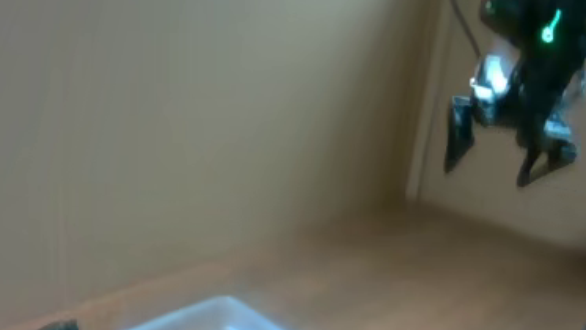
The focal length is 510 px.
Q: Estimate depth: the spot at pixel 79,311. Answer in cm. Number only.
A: 66
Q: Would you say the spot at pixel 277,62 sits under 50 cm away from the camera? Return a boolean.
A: False
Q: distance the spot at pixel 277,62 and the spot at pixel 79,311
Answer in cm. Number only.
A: 45
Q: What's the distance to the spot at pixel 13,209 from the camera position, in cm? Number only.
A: 61
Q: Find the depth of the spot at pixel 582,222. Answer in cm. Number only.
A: 88
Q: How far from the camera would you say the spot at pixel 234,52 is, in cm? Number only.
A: 75
